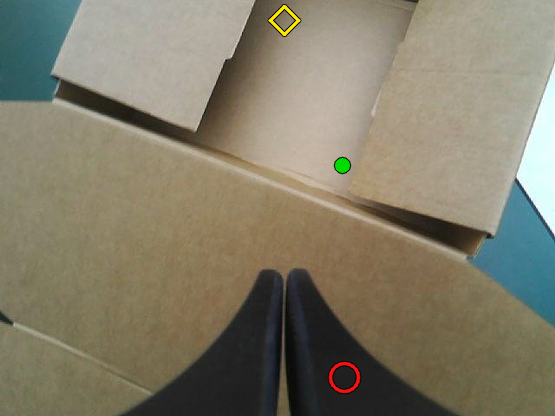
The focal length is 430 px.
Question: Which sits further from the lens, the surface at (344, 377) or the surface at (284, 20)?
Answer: The surface at (284, 20).

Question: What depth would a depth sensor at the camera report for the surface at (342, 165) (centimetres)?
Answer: 34.5 centimeters.

